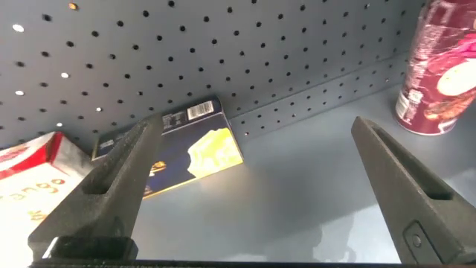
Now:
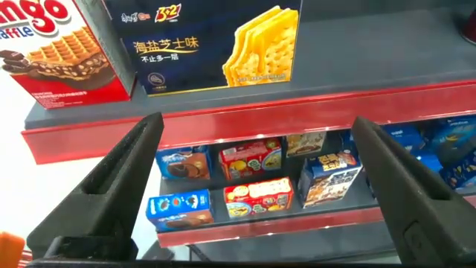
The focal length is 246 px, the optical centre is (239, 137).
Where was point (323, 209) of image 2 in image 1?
out of view
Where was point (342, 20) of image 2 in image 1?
[344, 218]
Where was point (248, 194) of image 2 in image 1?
out of view
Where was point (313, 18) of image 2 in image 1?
[307, 220]
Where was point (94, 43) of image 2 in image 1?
out of view
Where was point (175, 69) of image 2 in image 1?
out of view
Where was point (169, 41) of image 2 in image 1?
out of view
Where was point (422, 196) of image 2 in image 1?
on the gripper
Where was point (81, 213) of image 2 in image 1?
on the gripper
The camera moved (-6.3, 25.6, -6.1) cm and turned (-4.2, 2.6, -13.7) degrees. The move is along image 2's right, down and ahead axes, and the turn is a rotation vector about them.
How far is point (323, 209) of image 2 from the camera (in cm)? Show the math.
Match in image 1: out of view, so can't triangulate
Estimated depth: about 56.6 cm
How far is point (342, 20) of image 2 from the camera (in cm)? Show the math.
Match in image 1: (344, 218)
Lens distortion: small
With the camera's turn undone = (344, 218) rotated by (4.2, -2.6, 13.7) degrees = (310, 218)
Shift in y = 218 - 20 = 198 px
Pixels from centre = 218 - 137 = 81 px
Depth = (focal length * move down - pixels from centre * move ahead) / shift = (246 * 25.6 - 81 * (-6.1)) / 198 = (6297.6 - (-494.1)) / 198 = 6791.7 / 198 = 34.3 cm
